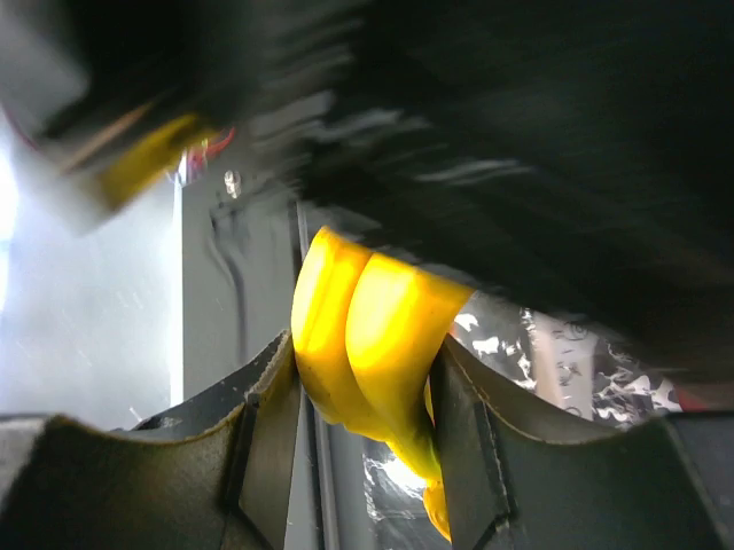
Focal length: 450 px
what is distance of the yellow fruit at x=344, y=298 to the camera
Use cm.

Somewhere near 11.5 cm.

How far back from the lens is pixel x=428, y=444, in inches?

5.4 in, roughly.

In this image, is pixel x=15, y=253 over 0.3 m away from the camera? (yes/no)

yes

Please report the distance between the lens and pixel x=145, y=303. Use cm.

It's about 40.5 cm away.

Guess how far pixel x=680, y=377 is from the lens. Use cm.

Somewhere near 6.8 cm.

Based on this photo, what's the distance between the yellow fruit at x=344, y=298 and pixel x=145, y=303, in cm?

About 35.2 cm.

